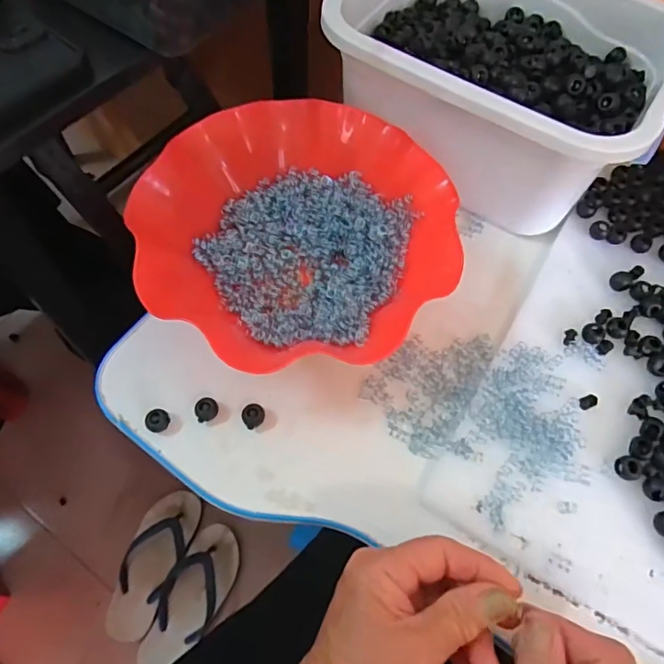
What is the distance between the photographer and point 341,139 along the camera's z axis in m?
0.415

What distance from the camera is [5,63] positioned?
348 millimetres

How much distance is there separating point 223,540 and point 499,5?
2.800 feet

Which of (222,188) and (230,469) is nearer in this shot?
(230,469)

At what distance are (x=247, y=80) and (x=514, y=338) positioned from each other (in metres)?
0.405

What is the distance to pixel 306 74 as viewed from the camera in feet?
1.944

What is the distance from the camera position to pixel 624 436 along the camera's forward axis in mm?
350

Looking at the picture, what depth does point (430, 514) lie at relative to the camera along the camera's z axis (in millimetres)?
336

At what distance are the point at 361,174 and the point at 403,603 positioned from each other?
310 mm

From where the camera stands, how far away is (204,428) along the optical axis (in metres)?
0.355

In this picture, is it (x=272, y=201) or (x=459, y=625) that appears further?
(x=272, y=201)

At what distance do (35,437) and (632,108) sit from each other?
1061mm

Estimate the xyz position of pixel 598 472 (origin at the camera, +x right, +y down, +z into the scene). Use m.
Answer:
(0.175, 0.092, 0.339)

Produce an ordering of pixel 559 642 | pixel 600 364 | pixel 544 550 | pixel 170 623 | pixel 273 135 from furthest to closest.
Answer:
pixel 170 623
pixel 273 135
pixel 600 364
pixel 544 550
pixel 559 642

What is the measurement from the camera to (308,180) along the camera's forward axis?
426 mm

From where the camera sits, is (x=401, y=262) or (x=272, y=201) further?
(x=272, y=201)

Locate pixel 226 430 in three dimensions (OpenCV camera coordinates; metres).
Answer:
(-0.072, 0.068, 0.354)

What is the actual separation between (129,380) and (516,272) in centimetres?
31.0

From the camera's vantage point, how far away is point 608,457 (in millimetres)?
343

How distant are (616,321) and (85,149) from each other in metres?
1.242

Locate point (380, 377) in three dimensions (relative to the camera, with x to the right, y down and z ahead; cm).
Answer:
(3.5, 3.3, 37.3)

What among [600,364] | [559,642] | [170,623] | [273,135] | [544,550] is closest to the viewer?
[559,642]

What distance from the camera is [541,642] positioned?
9.87 inches
